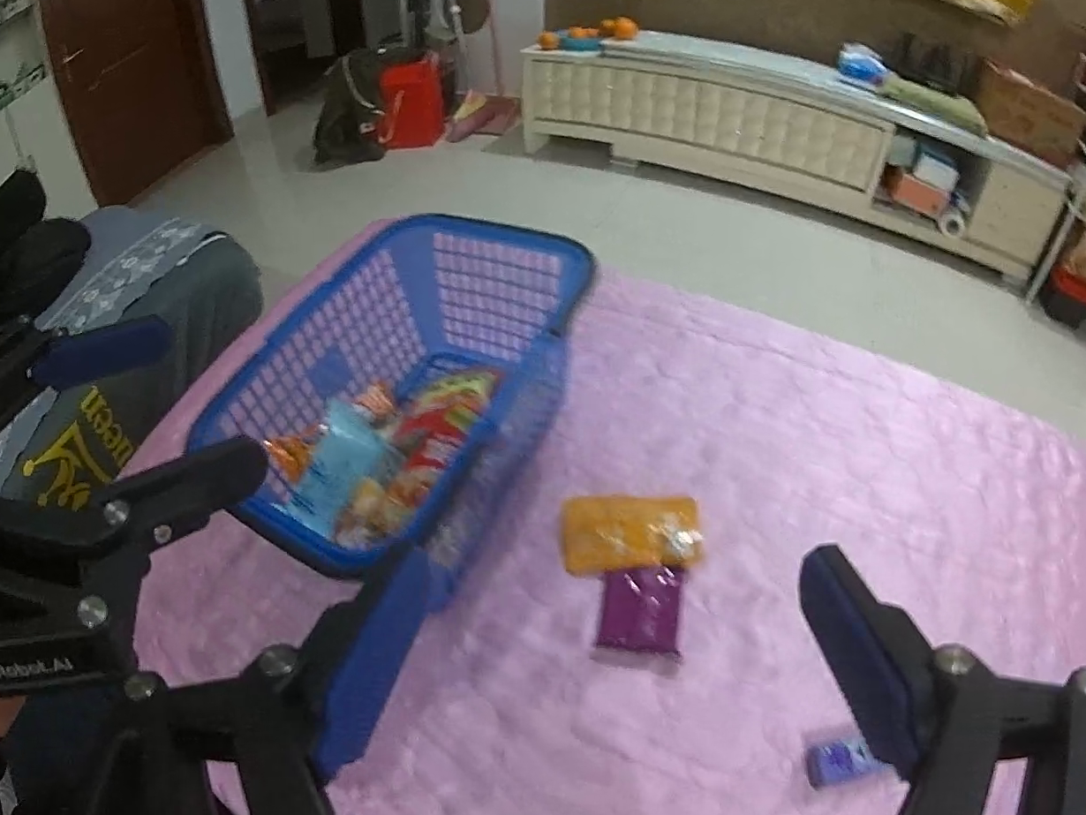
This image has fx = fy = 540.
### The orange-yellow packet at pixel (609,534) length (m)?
0.092 m

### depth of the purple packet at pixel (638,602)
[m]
0.320 m

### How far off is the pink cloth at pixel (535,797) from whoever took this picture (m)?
0.243 m

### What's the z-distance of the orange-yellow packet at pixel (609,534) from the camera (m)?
0.347 m

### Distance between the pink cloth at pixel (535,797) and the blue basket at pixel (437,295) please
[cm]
37.8 cm

